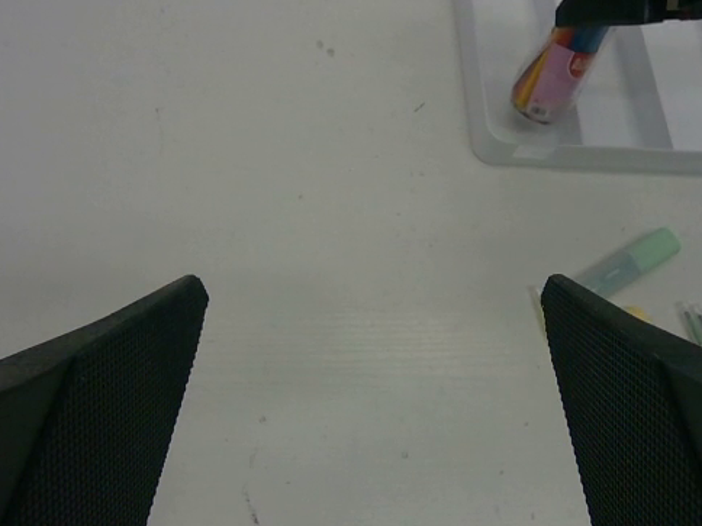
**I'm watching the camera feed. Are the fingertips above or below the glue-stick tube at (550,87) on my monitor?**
below

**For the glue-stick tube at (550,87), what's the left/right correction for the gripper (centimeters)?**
right by 12.1 centimeters

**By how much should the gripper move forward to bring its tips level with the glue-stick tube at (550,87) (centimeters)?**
about 26.3 centimeters

